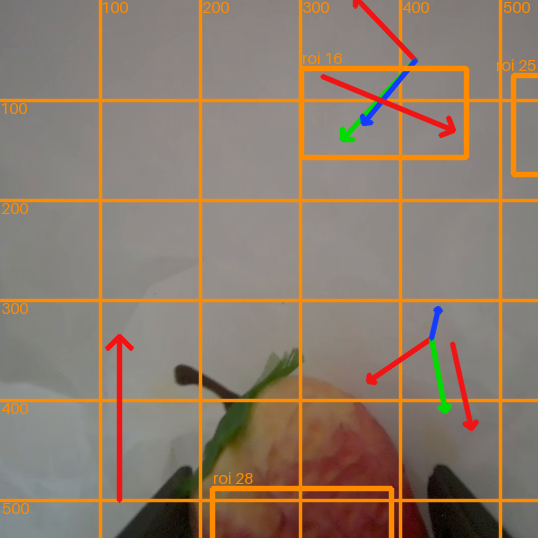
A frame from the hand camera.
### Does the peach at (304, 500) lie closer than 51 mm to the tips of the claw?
yes

